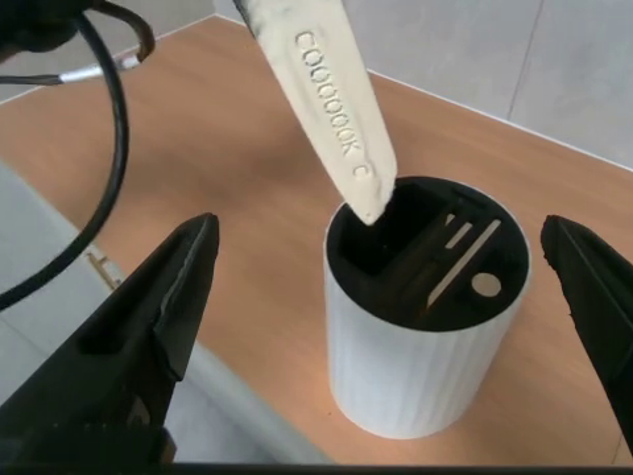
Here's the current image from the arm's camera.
The surface at (x=451, y=263) from the surface at (x=554, y=140), distance, in inches? Reply in plain English.
Close to 21.5 inches.
The surface at (x=274, y=375) from the surface at (x=478, y=269), distance, in inches? Reply in plain English.
Close to 10.5 inches.
The surface at (x=598, y=123) from the surface at (x=530, y=445), distance, in inches? Reply in plain English.
Close to 20.0 inches.
